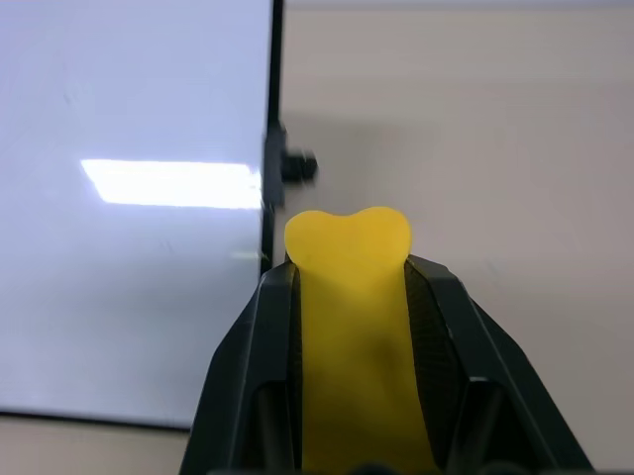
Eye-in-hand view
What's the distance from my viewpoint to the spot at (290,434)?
6 cm from the camera.
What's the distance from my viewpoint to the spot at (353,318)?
9 cm from the camera.
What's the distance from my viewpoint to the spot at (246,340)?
7 cm from the camera.
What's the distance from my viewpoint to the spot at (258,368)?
6 cm from the camera.
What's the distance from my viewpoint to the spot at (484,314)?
7 cm from the camera.
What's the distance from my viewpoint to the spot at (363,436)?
8 cm from the camera.
